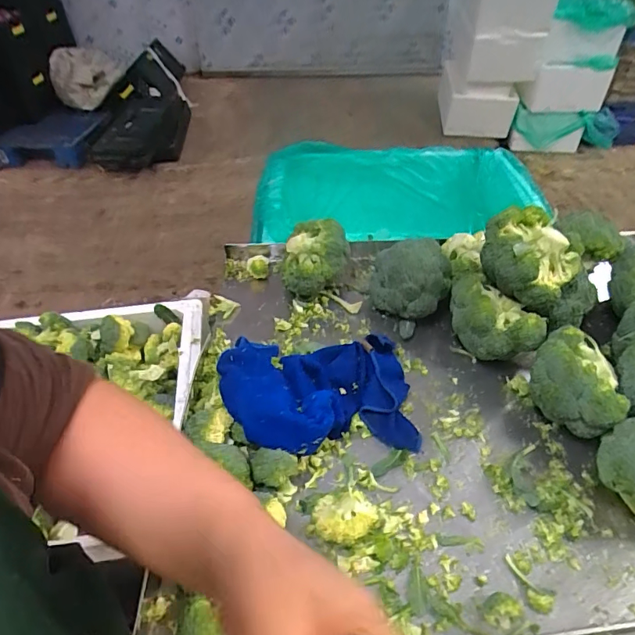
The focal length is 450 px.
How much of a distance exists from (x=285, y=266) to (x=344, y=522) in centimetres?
42.0

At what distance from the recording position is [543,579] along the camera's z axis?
0.441 meters

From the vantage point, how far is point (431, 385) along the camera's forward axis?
614 millimetres

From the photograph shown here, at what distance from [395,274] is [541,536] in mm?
363

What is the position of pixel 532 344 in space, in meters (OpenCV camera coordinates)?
(0.272, 0.034, 0.575)

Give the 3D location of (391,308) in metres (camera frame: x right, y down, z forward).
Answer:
(0.113, -0.014, 0.693)

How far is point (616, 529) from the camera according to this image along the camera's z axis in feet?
1.559

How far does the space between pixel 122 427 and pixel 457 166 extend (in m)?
1.084

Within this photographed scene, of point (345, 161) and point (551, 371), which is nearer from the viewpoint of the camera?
point (551, 371)

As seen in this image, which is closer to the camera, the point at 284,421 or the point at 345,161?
the point at 284,421

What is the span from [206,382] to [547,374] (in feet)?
1.389

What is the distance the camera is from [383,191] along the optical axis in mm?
1205

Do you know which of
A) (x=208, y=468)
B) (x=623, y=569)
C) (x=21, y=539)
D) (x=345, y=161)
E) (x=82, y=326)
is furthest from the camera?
(x=345, y=161)

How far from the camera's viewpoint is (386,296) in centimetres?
68.3

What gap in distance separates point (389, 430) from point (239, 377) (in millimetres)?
193

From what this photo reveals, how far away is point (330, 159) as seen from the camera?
1.129 m

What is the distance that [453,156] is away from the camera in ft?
3.781

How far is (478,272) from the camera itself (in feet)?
2.105

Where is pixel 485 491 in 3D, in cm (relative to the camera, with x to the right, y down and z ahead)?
(18.7, 19.4, 50.6)

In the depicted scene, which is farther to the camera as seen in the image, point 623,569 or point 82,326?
point 82,326

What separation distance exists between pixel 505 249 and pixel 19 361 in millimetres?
509

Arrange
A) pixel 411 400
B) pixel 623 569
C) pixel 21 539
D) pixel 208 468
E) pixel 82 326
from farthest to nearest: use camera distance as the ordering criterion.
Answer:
pixel 82 326 → pixel 411 400 → pixel 623 569 → pixel 208 468 → pixel 21 539

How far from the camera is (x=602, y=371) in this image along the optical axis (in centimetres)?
51.9
